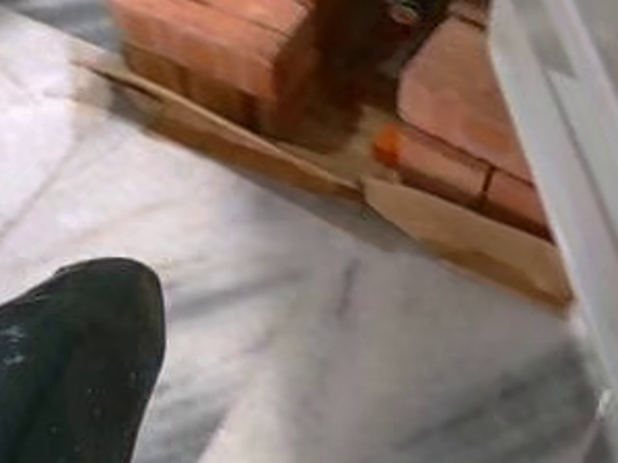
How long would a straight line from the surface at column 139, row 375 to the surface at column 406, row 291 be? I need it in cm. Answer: approx. 77.7 centimeters
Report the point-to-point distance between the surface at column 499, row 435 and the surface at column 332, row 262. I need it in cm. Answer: approx. 24.7 centimeters
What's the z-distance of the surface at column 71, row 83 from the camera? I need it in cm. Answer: approx. 103.2 centimeters
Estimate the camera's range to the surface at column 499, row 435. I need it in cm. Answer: approx. 77.4 centimeters
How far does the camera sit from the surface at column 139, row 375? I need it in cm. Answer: approx. 9.4 centimeters
